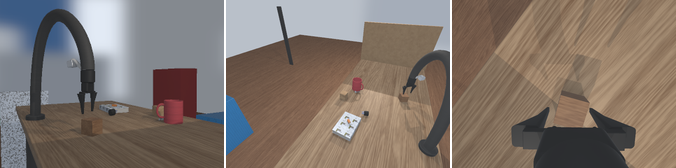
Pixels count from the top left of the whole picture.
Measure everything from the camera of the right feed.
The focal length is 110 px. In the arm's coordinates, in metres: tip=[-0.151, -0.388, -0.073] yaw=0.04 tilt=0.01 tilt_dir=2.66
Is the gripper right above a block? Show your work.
Block: pixel (571, 110)
Where the gripper would land: (569, 105)
Error right in the image: about 0.005 m
Error up in the image: about -0.009 m
Image right, in the arm's axes = (cos(yaw), sin(yaw)) = (cos(0.04), sin(0.04)) = (0.999, 0.040)
Image up, in the arm's axes = (-sin(yaw), cos(yaw)) = (-0.040, 0.999)
Move = error right * image right + error up * image up = 0.005 * (0.999, 0.040) + (-0.009) * (-0.040, 0.999) = (0.005, -0.009) m
Target = tip + move = (-0.151, -0.388) + (0.005, -0.009) = (-0.146, -0.397) m
Distance to move = sqrt(0.005^2 + (-0.009)^2) = 0.010 m
Lined up (within 0.02 m)? 0.010 < 0.02, so yes
